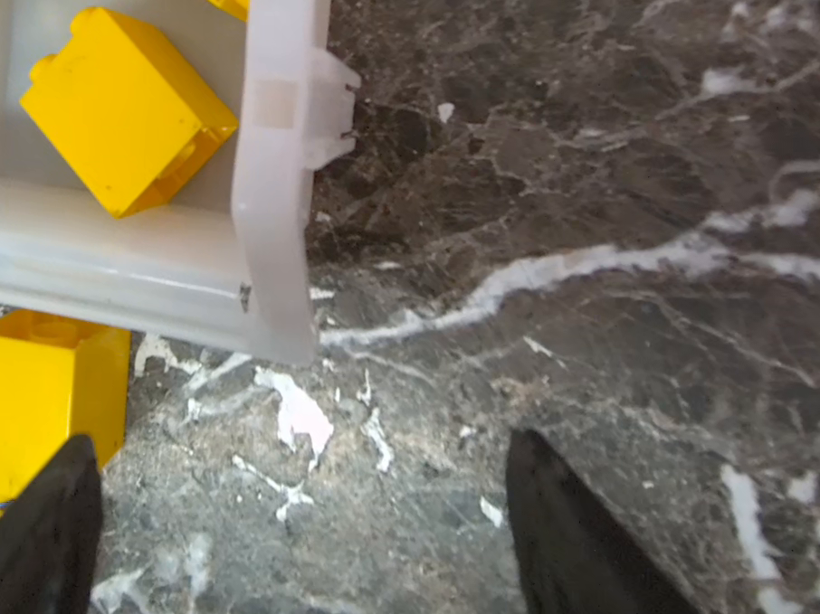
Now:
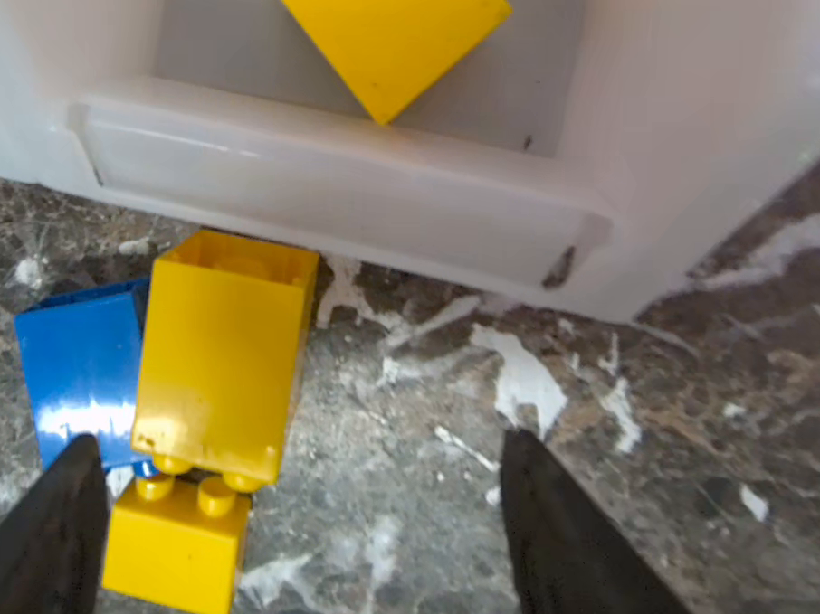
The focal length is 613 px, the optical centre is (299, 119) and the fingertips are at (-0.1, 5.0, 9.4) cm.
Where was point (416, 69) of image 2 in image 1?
[137, 173]
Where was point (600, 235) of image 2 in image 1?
[247, 300]
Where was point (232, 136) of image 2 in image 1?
out of view
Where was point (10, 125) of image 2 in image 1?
out of view
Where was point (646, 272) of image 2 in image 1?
[284, 328]
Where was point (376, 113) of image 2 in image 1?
[110, 209]
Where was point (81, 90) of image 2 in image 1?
out of view
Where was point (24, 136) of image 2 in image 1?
out of view
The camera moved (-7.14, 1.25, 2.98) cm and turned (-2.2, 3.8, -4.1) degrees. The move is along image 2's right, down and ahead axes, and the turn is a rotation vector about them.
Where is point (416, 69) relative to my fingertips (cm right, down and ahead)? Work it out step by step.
In image 1: (137, 173)
Lens distortion: small
Without the rotation = (137, 173) rotated by (2.2, -3.8, 4.1) degrees = (90, 137)
Parallax in x = 90 − 416 = -326 px
Pixels from centre = 90 − 299 = -209 px
Depth = (focal length × move right − pixels from centre × move ahead) ÷ parallax = (613 × (-7.14) − (-209) × 2.98) ÷ (-326) = (-4376.82 − (-622.82)) ÷ (-326) = -3754 ÷ (-326) = 11.5 cm
Right of the camera = (x − centre x) × depth ÷ focal length = (416 − 299) × 11.5 ÷ 613 = 2.2 cm
Down from the camera = (y − centre y) × depth ÷ focal length = (69 − 119) × 11.5 ÷ 613 = -0.9 cm
From the fingertips = (right, down, depth) − fingertips = (2.2, -0.9, 11.5) − (-0.1, 5.0, 9.4) = (2.3, -5.9, 2.1) cm
If I closed now, would that point be between the fingertips? no
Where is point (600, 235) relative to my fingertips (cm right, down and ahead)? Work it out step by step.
In image 1: (247, 300)
Lens distortion: small
Without the rotation = (247, 300) rotated by (2.2, -3.8, 4.1) degrees = (195, 271)
Parallax in x = 195 − 600 = -405 px
Pixels from centre = 195 − 299 = -104 px
Depth = (focal length × move right − pixels from centre × move ahead) ÷ parallax = (613 × (-7.14) − (-104) × 2.98) ÷ (-405) = (-4376.82 − (-309.92)) ÷ (-405) = -4066.9 ÷ (-405) = 10.0 cm
Right of the camera = (x − centre x) × depth ÷ focal length = (600 − 299) × 10.0 ÷ 613 = 4.9 cm
Down from the camera = (y − centre y) × depth ÷ focal length = (235 − 119) × 10.0 ÷ 613 = 1.9 cm
From the fingertips = (right, down, depth) − fingertips = (4.9, 1.9, 10.0) − (-0.1, 5.0, 9.4) = (5.0, -3.1, 0.6) cm
If I closed now, would that point be between the fingertips? no
